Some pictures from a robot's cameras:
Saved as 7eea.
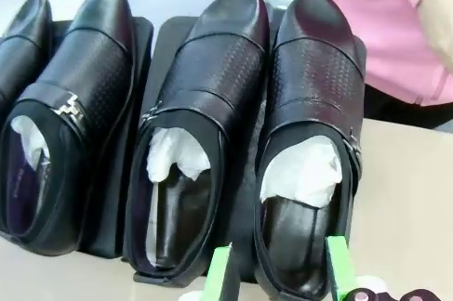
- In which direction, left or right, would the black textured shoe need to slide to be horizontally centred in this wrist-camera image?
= left
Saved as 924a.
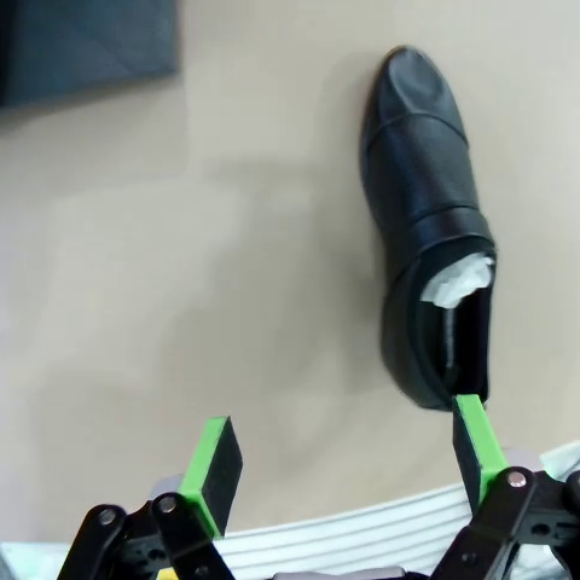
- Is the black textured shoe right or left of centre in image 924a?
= right
